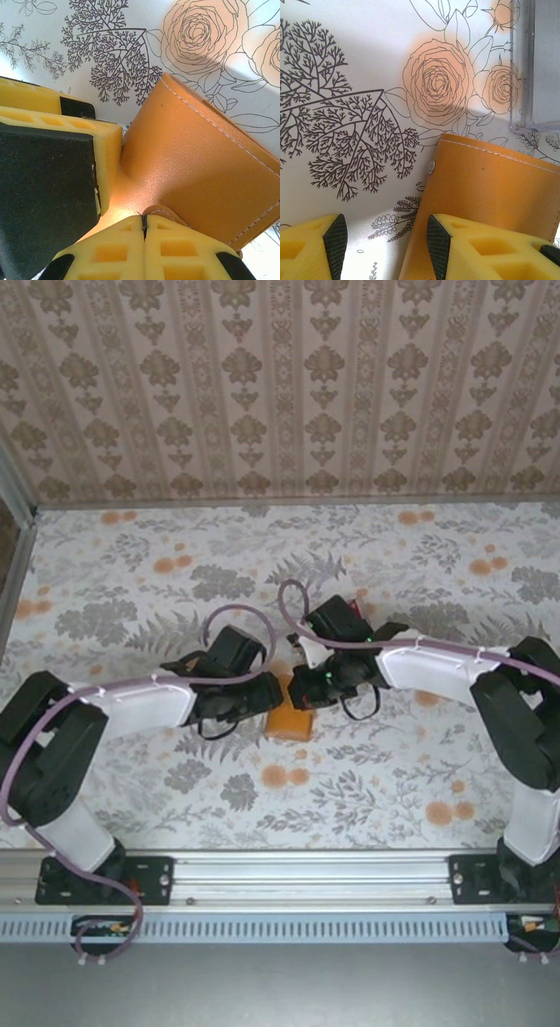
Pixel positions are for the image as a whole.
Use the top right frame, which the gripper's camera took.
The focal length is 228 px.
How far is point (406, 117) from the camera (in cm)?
10.1
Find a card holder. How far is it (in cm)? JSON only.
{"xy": [495, 186], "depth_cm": 8.9}
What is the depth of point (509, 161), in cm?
9.0
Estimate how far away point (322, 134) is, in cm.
8.7
